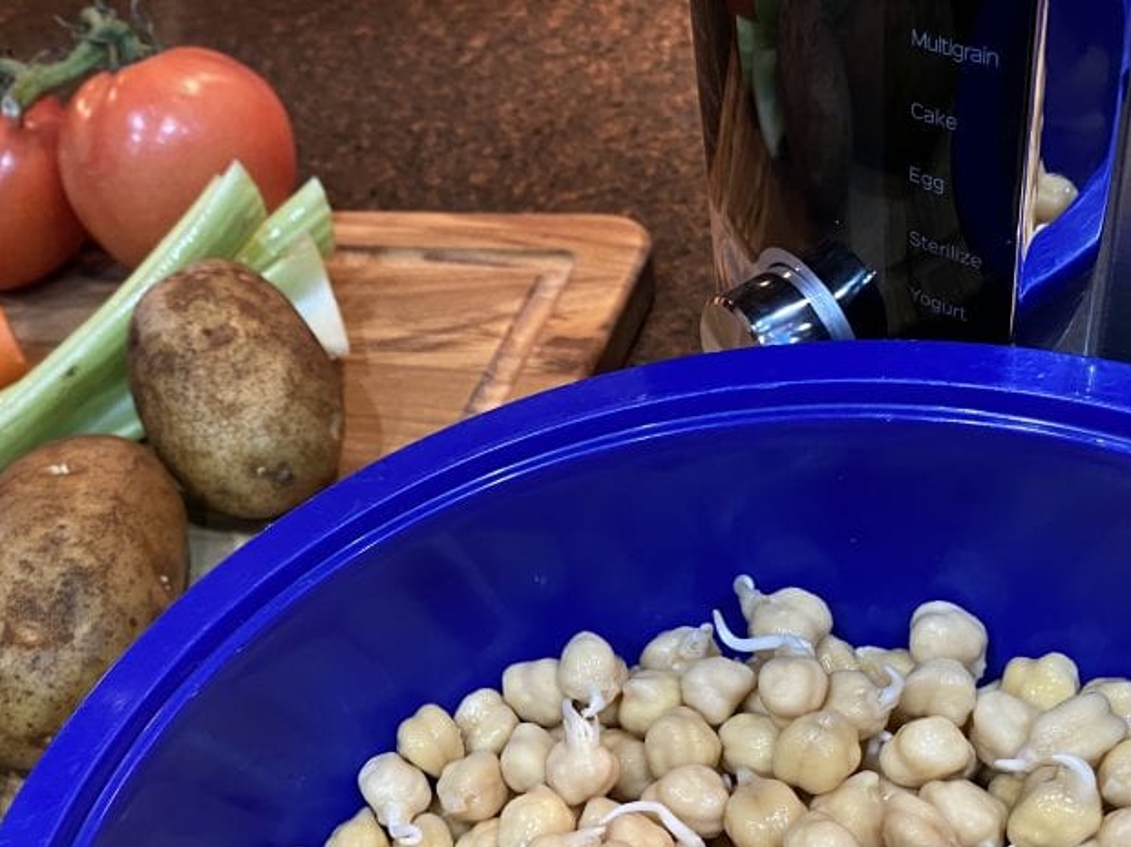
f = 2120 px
* **the red tomato seen at <169, 143> depth value (cm):** 62.1
* **the red tomato seen at <169, 143> len (cm):** 6.9
